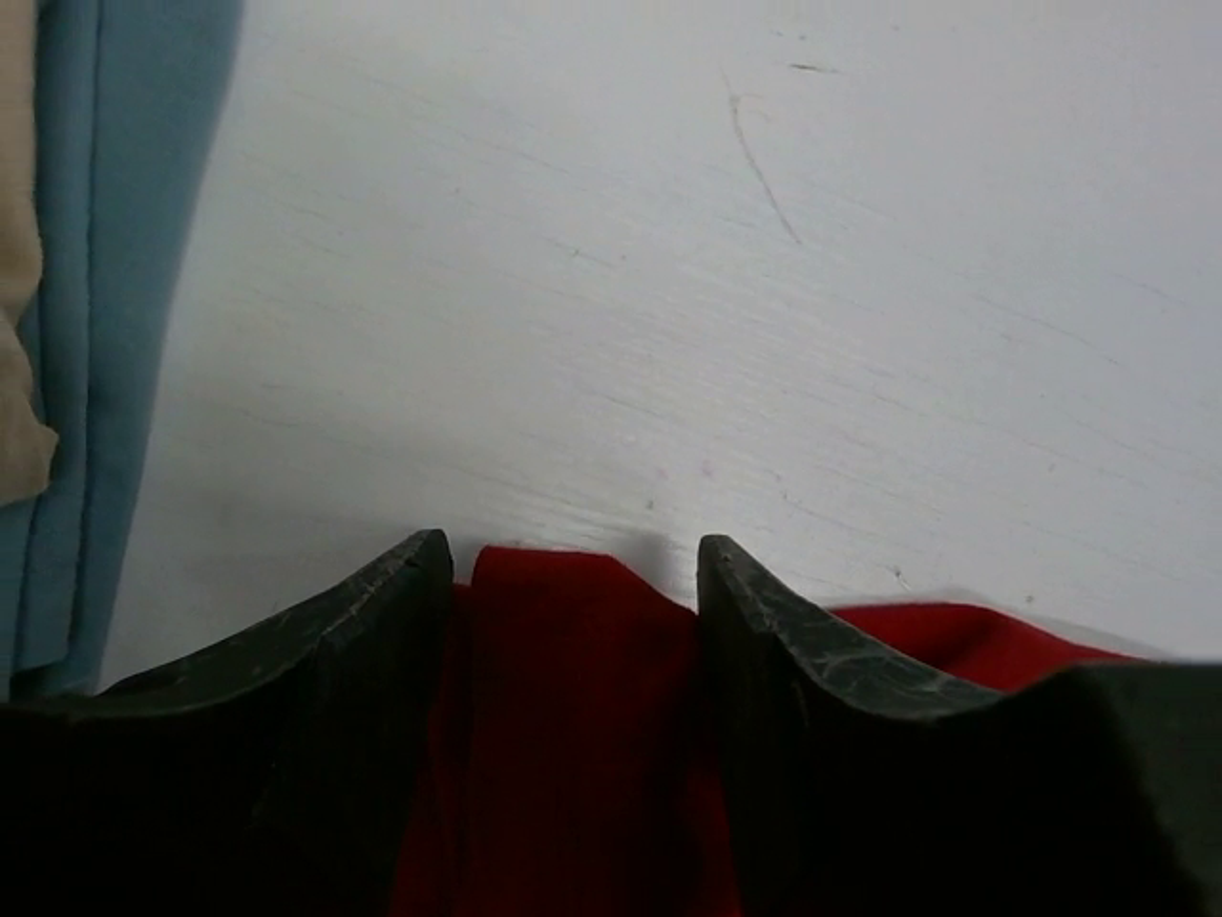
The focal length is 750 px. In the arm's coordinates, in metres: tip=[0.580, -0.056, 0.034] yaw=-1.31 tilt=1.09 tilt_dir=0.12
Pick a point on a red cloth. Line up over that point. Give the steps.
Red cloth: at (569, 791)
Going straight down, the gripper lands at: (557, 554)
Error right in the image ~ 0.003 m
Error up in the image ~ -0.048 m
Image right, in the arm's axes = (cos(yaw), sin(yaw)) = (cos(-1.31), sin(-1.31)) = (0.258, -0.966)
Image up, in the arm's axes = (-sin(yaw), cos(yaw)) = (0.966, 0.258)
Move = error right * image right + error up * image up = 0.003 * (0.258, -0.966) + (-0.048) * (0.966, 0.258) = (-0.046, -0.015) m
Target = tip + move = (0.580, -0.056) + (-0.046, -0.015) = (0.534, -0.071) m
Length of the move = sqrt((-0.046)**2 + (-0.015)**2) = 0.048 m
Lined up to begin with (within 0.02 m)? 0.048 >= 0.02, so no
